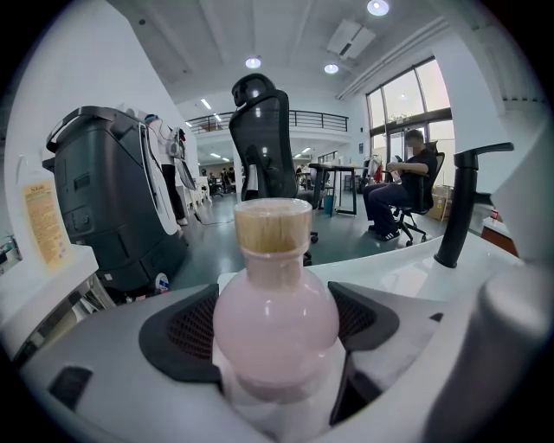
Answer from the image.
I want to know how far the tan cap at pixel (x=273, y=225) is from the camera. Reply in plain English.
About 4.7 cm from the camera.

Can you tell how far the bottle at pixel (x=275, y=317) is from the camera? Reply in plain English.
That's 5.0 cm.

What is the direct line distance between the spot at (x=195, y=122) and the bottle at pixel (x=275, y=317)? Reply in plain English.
Looks like 713.8 cm.

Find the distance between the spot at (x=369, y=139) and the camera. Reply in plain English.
390.8 cm or so.

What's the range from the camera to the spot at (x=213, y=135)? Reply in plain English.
It's about 446.4 cm away.

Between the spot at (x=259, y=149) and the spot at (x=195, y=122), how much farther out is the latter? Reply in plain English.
It's 369.2 cm farther away.

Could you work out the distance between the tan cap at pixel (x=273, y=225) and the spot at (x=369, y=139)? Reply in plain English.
Roughly 614.8 cm in a straight line.

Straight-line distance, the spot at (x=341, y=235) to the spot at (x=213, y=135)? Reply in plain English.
That's roughly 581.2 cm.

